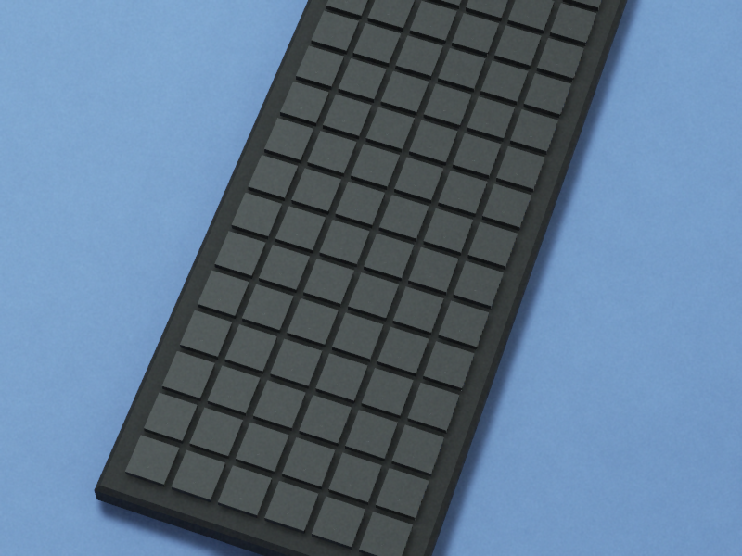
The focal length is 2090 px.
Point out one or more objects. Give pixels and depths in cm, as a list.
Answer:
- keyboard (362, 276): 83.9 cm

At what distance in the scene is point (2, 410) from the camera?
2.721ft

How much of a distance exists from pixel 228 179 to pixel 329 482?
149 millimetres

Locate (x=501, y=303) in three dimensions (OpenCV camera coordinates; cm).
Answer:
(5.2, 1.0, 83.7)

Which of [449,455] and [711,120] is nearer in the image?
[449,455]

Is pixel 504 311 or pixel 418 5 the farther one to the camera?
pixel 418 5

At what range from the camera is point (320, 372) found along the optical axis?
0.823 meters

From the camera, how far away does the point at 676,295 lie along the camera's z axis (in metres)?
0.855

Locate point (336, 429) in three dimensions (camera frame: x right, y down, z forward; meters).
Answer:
(-0.013, 0.059, 0.808)

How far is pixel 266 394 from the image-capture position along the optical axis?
81.5cm

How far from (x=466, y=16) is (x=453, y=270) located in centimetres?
12.3

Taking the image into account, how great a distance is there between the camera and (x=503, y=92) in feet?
2.884

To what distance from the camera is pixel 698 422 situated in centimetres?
83.0

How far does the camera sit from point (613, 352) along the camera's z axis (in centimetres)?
84.3

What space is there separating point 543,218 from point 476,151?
0.040 meters

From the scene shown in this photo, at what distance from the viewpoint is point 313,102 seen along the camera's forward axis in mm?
876

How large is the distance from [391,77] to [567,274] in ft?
0.369

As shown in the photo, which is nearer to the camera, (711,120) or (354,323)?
(354,323)
